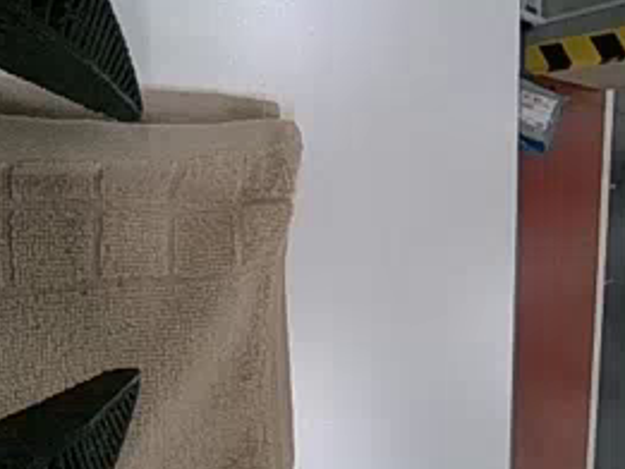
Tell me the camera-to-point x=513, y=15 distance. Close to 39.0 centimeters.
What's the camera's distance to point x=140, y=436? Around 22.5 centimeters.
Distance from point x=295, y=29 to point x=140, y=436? 20.8 centimeters or so.
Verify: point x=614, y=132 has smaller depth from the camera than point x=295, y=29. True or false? False
